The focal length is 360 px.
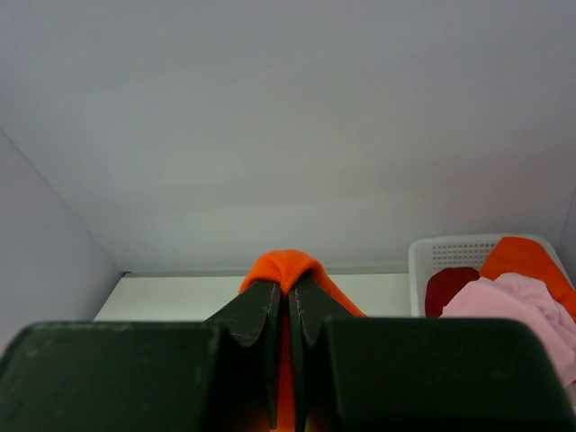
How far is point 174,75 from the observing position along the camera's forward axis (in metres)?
0.653

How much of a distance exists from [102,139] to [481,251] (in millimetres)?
857

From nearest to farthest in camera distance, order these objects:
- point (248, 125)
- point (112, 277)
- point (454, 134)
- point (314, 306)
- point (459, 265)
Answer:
point (314, 306) < point (454, 134) < point (248, 125) < point (459, 265) < point (112, 277)

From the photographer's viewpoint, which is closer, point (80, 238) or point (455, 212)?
point (455, 212)

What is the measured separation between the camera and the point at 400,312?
0.765 meters

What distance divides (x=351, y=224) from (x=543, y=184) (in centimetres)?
37.8

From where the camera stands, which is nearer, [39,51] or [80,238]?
[39,51]

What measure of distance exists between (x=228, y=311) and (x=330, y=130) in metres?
0.621

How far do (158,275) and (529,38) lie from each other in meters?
1.024

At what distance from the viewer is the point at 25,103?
29.76 inches

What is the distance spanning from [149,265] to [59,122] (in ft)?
1.567

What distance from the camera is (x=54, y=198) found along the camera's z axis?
3.055ft

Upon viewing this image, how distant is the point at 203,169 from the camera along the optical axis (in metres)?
0.791

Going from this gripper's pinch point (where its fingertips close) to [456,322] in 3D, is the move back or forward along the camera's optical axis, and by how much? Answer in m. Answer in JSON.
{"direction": "back", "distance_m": 0.116}

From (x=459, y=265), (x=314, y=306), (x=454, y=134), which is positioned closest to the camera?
(x=314, y=306)

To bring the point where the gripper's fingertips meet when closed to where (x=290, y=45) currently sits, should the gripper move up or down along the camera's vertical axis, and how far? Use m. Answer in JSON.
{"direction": "up", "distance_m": 0.300}

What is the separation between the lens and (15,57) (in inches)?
27.03

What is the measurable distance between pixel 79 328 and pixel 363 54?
0.619m

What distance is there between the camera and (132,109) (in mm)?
719

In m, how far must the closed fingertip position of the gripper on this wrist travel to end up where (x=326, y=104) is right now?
0.542

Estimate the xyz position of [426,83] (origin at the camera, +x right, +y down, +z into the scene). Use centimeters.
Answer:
(23.4, -21.7, 58.3)

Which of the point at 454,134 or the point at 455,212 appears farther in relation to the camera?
the point at 455,212

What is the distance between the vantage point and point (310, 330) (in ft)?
0.236

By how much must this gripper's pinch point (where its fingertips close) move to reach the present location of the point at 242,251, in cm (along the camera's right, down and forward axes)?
(-11.3, 7.8, 80.3)

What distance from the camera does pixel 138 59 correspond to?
0.645m

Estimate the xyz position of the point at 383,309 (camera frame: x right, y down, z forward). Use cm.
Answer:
(21.9, 20.9, 78.2)

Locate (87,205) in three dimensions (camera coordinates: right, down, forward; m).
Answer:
(-0.529, -0.024, 0.945)
